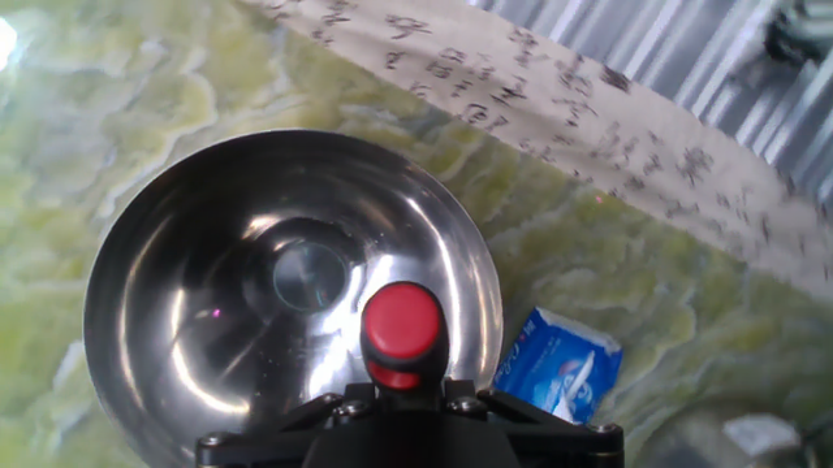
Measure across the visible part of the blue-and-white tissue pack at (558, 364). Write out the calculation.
Actual span ≈ 10.1 cm
Endpoints: (514, 344), (609, 388)
Span in the image = √((609 - 514)² + (388 - 344)²) = 105 px
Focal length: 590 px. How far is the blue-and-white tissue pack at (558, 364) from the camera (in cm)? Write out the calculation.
Depth = focal length × actual span / span in the image = 590 × 10.1 / 105 = 56.8 cm
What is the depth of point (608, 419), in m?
0.620
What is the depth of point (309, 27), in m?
0.473
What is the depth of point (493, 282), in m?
0.417
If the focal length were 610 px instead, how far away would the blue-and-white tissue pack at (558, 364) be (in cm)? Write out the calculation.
Depth = focal length × actual span / span in the image = 610 × 10.1 / 105 = 58.7 cm
